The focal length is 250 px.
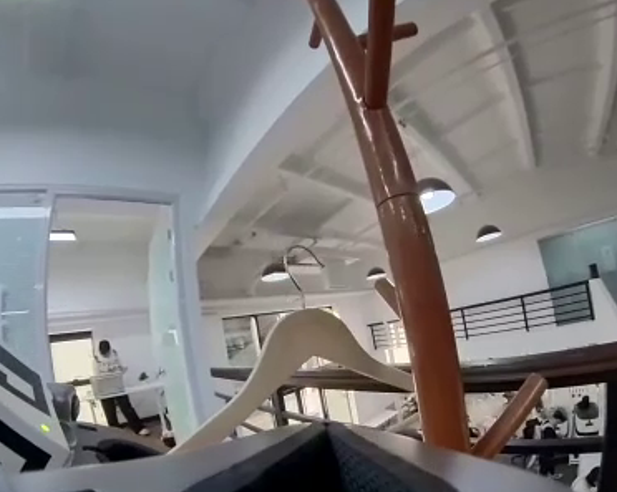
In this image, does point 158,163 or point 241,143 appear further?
point 158,163

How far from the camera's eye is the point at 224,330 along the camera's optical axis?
5.02 metres

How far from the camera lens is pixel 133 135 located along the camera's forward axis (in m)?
1.90

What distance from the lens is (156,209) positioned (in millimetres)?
1978

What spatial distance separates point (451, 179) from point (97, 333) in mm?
6515

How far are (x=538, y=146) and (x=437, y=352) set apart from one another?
6.08 m

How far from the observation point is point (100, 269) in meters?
3.14

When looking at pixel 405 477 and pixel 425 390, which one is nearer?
pixel 405 477

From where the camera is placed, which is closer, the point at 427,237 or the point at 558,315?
the point at 427,237

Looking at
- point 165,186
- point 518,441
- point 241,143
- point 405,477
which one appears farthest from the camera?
point 165,186

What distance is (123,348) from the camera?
10.081 ft

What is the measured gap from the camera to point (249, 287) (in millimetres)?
5155

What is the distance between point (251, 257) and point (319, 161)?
8.557 feet

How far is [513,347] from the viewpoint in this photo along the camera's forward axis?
4038 mm

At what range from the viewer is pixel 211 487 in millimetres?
47

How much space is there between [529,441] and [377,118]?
796 mm

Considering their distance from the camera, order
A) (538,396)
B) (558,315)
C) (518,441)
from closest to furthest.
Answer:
(538,396) → (518,441) → (558,315)

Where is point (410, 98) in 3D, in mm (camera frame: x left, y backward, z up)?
(-1244, -2957, 1933)

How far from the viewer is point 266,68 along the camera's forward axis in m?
1.48

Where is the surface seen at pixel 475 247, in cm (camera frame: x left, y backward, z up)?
(-375.2, -505.9, 9.1)

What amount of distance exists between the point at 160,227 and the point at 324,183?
249.3 centimetres

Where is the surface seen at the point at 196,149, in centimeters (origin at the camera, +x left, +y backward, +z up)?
(101.1, -222.2, 89.6)

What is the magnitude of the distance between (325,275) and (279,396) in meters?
4.71
